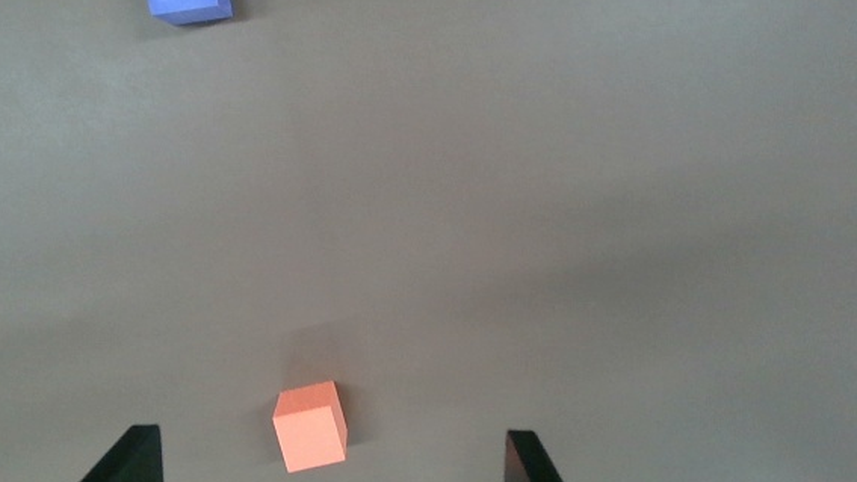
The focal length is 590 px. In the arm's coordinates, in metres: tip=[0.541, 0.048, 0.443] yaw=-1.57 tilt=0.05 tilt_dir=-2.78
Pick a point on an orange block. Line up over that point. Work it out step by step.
Orange block: at (307, 417)
Spot straight below the gripper: (354, 215)
Gap right in the picture ≈ -0.051 m
Gap up in the picture ≈ -0.198 m
Picture right, in the arm's axes = (cos(yaw), sin(yaw)) = (cos(-1.57), sin(-1.57)) = (0.001, -1.000)
Picture up, in the arm's axes = (-sin(yaw), cos(yaw)) = (1.000, 0.001)
Move = gap right × picture right + gap up × picture up = -0.051 × (0.001, -1.000) + (-0.198) × (1.000, 0.001) = (-0.198, 0.051) m
Target = tip + move = (0.541, 0.048) + (-0.198, 0.051) = (0.343, 0.099) m
Length of the move = √((-0.198)² + 0.051²) = 0.204 m
Already lined up (within 0.02 m)? 0.204 ≥ 0.02, so no
